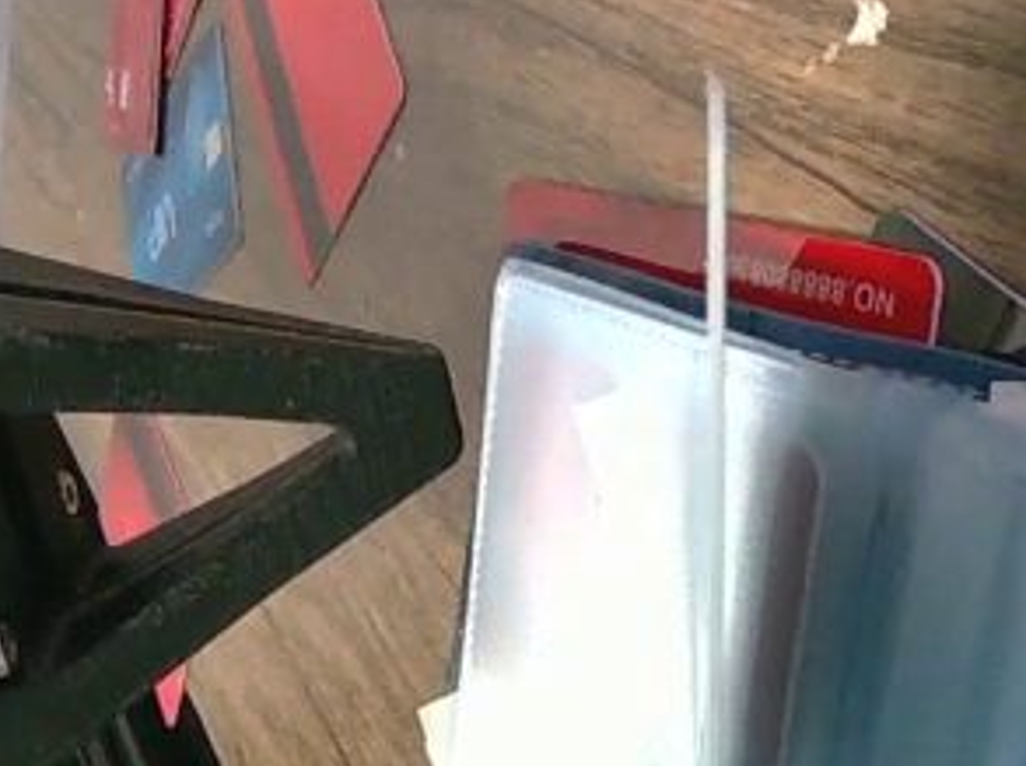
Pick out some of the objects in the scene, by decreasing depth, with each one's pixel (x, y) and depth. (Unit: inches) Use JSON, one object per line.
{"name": "blue card", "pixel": [180, 204], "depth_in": 12.8}
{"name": "red card", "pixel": [775, 267], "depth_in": 5.8}

